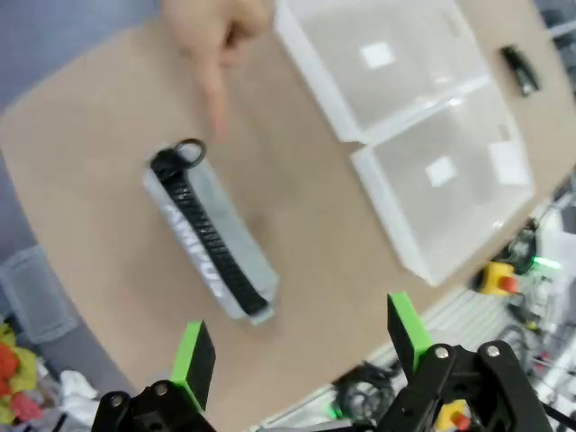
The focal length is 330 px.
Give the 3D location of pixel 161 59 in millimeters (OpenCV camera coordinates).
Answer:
(-168, -212, 371)

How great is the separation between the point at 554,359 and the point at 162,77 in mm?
1328

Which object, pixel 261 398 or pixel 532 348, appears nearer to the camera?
pixel 261 398

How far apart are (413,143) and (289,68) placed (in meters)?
0.218

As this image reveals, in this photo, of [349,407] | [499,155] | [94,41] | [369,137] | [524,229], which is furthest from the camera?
[94,41]

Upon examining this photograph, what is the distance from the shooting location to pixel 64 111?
34.2 cm

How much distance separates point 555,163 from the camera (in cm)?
58.6

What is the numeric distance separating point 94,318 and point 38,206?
16.8 centimetres

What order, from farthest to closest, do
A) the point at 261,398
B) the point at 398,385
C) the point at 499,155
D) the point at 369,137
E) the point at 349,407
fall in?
the point at 398,385, the point at 349,407, the point at 499,155, the point at 261,398, the point at 369,137

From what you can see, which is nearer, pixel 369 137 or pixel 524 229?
pixel 369 137

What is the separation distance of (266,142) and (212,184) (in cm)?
8.8

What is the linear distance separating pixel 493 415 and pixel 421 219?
438mm

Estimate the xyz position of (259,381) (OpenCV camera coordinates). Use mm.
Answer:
(-43, 232, 436)

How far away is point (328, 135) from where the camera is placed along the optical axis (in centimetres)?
43.9

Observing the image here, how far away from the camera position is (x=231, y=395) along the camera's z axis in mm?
427

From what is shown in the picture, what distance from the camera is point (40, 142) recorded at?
336 mm

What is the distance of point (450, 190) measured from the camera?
19.50 inches

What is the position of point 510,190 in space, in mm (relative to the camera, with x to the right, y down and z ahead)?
(401, -56, 498)

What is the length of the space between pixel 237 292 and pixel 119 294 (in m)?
0.175

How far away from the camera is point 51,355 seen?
1086 millimetres

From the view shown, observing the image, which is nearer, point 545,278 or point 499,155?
point 499,155

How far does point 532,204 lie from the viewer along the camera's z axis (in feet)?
1.850

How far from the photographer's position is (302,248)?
1.439 feet
